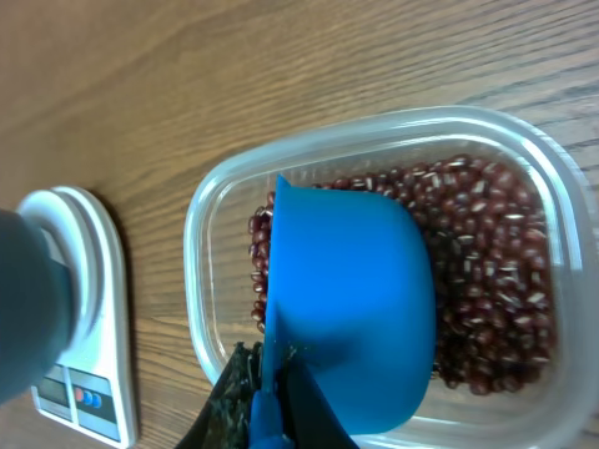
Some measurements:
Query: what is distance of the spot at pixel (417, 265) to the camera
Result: 4.6 in
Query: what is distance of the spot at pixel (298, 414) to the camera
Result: 2.5 in
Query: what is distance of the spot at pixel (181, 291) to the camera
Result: 11.9 in
